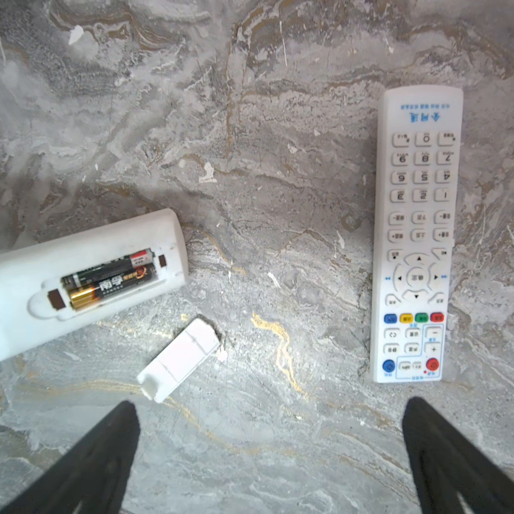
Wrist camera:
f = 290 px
> left or right of the gripper, the white remote control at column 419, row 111?
right
> What's the forward offset of the white remote control from the fingertips along the tool axis?
about 0.130 m
